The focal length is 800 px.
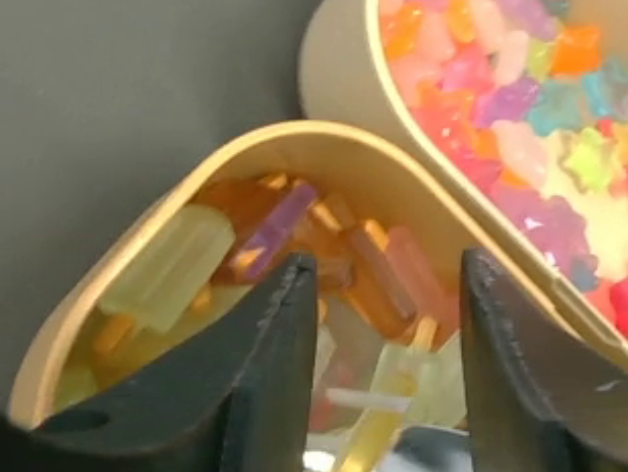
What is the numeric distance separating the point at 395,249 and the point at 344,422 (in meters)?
0.04

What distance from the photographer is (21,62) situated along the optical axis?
18.0cm

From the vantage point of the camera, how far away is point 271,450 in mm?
99

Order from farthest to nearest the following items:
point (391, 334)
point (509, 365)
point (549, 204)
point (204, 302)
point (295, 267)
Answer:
point (549, 204)
point (391, 334)
point (204, 302)
point (295, 267)
point (509, 365)

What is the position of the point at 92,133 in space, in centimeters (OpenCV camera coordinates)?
(-5.0, -2.4, 18.5)

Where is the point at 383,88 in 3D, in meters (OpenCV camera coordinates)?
(0.015, -0.032, 0.172)

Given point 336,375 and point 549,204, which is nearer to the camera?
point 336,375

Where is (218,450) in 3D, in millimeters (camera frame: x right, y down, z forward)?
(-8, 19, 73)

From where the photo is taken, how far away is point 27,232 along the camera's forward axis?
174 mm

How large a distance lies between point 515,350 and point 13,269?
0.12 metres

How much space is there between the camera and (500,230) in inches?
7.16

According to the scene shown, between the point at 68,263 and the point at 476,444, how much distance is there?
10.0 cm

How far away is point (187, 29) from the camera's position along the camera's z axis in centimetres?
20.1

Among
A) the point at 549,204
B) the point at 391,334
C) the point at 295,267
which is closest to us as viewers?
the point at 295,267

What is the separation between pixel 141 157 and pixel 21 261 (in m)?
0.04

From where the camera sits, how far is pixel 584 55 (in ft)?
0.79

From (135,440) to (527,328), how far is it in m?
0.06

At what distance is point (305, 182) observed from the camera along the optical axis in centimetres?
18.2

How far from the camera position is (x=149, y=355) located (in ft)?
0.52

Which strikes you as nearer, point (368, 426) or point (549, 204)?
point (368, 426)

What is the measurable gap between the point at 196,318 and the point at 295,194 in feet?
0.12

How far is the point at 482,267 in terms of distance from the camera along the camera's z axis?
13.4cm

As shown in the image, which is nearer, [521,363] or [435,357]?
[521,363]
